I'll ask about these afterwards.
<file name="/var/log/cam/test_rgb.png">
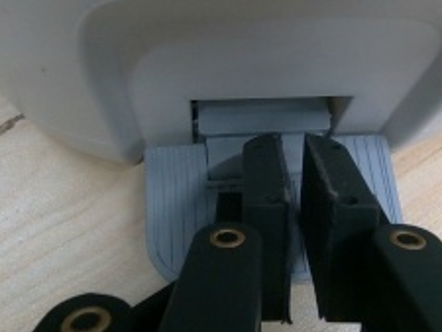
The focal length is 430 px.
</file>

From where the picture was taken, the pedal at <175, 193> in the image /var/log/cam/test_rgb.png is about 10.0cm away.
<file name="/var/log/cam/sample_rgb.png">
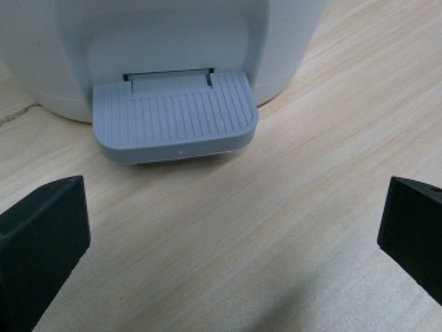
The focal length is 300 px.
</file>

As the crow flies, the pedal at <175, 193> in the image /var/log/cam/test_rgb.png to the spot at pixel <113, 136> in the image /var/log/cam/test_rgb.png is 2.2cm.
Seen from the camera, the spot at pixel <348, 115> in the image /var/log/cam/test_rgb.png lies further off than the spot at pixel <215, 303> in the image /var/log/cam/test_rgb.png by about 4.3cm.
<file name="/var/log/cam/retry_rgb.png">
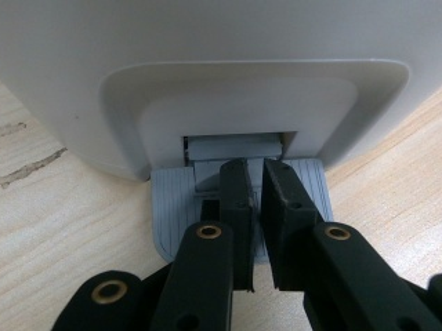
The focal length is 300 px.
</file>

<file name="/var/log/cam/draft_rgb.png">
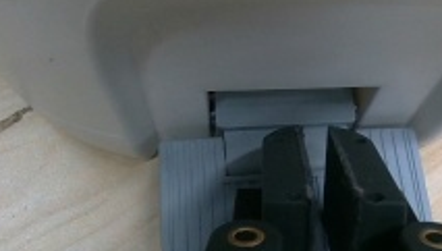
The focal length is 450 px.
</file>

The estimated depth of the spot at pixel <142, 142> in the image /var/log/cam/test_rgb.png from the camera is 10.0cm.
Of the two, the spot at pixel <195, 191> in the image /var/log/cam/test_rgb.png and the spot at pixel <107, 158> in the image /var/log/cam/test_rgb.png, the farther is the spot at pixel <107, 158> in the image /var/log/cam/test_rgb.png.
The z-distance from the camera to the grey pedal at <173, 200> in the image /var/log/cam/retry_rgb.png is 10.0cm.
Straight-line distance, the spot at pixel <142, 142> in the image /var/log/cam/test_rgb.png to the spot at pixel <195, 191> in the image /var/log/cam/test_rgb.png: 1.7cm.
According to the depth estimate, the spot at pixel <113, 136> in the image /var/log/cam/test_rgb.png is 10.6cm from the camera.
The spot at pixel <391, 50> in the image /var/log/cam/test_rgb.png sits 8.5cm from the camera.
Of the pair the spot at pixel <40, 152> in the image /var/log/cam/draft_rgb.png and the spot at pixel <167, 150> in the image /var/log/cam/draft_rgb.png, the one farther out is the spot at pixel <40, 152> in the image /var/log/cam/draft_rgb.png.
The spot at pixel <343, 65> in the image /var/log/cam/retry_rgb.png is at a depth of 6.4cm.
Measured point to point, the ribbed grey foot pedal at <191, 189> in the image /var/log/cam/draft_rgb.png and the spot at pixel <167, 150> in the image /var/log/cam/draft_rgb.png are 1.2cm apart.
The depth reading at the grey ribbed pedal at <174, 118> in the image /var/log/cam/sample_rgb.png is 12.3cm.
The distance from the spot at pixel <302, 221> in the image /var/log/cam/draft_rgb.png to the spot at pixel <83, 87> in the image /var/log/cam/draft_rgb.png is 4.8cm.
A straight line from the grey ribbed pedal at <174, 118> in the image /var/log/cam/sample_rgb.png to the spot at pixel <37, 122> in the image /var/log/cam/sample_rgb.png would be 8.1cm long.
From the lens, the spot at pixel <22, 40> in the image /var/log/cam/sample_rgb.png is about 10.4cm away.
